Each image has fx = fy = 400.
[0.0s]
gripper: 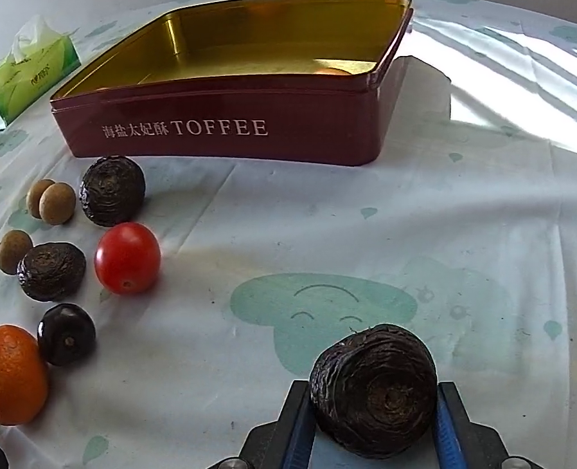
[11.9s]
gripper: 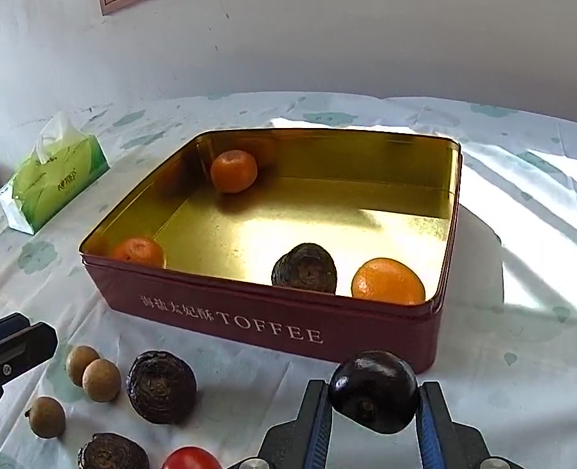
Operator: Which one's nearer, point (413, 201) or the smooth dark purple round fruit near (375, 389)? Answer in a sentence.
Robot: Pretty sure it's the smooth dark purple round fruit near (375, 389).
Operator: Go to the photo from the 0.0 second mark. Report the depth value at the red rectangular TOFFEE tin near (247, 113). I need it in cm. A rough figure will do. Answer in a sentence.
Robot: The red rectangular TOFFEE tin near (247, 113) sits about 20 centimeters away.
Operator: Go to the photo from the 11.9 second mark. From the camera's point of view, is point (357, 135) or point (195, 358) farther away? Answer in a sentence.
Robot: Point (357, 135) is deeper.
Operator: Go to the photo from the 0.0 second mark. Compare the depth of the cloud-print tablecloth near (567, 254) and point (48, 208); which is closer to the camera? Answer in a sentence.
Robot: It looks like the cloud-print tablecloth near (567, 254) is nearer.
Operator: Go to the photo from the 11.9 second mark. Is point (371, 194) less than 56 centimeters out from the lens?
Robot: yes
